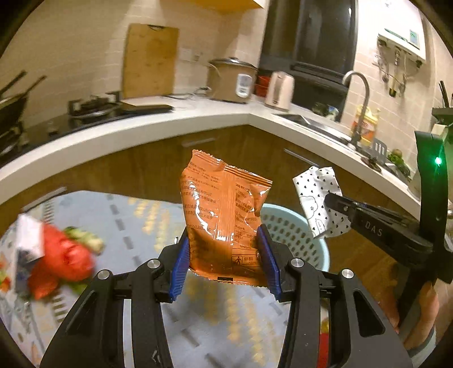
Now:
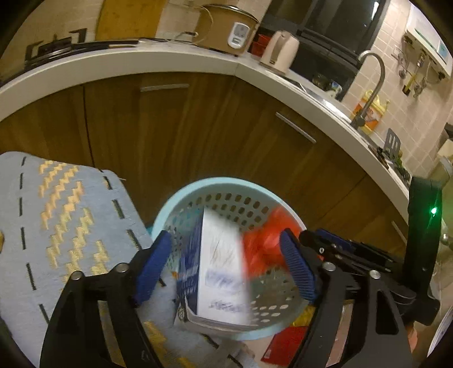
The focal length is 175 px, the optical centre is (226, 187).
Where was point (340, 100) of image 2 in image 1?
[339, 121]
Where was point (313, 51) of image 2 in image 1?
[307, 81]
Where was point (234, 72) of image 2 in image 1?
[247, 121]
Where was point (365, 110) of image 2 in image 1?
[360, 125]
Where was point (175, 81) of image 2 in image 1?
[205, 136]
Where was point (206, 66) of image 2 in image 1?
[226, 121]
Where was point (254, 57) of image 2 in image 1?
[259, 98]
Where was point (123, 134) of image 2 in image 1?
[171, 180]
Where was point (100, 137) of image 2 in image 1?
[154, 182]
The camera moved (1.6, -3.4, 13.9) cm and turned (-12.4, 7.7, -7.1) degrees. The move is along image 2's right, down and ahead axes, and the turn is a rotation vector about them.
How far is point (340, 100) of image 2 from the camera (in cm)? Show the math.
Match in image 1: (339, 121)
Lens distortion: too large to triangulate
Estimated depth ≈ 73.5 cm
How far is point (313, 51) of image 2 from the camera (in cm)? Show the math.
Match in image 1: (307, 81)
Lens distortion: too large to triangulate
Estimated depth ≈ 70.9 cm
